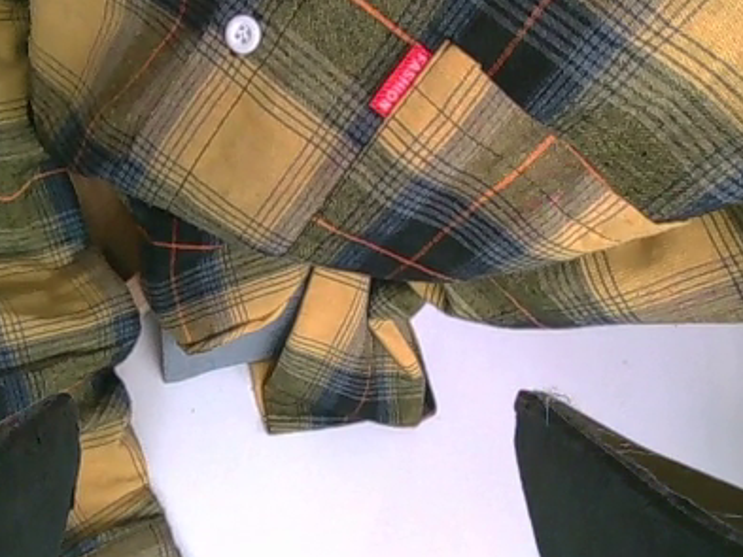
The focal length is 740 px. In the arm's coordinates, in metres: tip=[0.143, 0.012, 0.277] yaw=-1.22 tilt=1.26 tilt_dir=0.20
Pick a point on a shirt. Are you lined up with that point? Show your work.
Shirt: pixel (647, 123)
Where the gripper would land if lowered straight down: (76, 519)
Offset right in the picture ~ 0.109 m
Offset up in the picture ~ 0.093 m
Picture right, in the arm's axes = (cos(yaw), sin(yaw)) = (cos(-1.22), sin(-1.22)) = (0.344, -0.939)
Picture up, in the arm's axes = (-sin(yaw), cos(yaw)) = (0.939, 0.344)
Move = offset right * picture right + offset up * picture up = 0.109 * (0.344, -0.939) + 0.093 * (0.939, 0.344) = (0.125, -0.070) m
New position = tip + move = (0.143, 0.012) + (0.125, -0.070) = (0.268, -0.058) m
Length of the move = sqrt(0.125**2 + (-0.070)**2) = 0.143 m
Lined up (within 0.02 m)? 0.143 >= 0.02, so no
